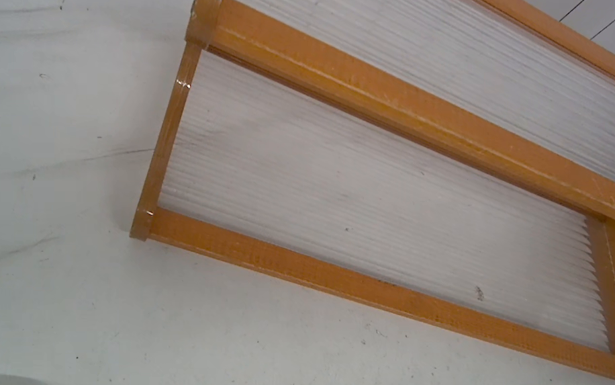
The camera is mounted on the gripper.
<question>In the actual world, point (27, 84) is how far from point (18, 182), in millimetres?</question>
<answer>73 millimetres</answer>
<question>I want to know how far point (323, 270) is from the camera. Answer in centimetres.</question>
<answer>33.5 centimetres</answer>
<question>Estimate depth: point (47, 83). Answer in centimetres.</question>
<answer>31.5 centimetres</answer>
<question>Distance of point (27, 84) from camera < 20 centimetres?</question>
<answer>no</answer>
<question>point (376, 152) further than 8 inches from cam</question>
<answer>yes</answer>
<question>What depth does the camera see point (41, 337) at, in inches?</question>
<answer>9.8 inches</answer>
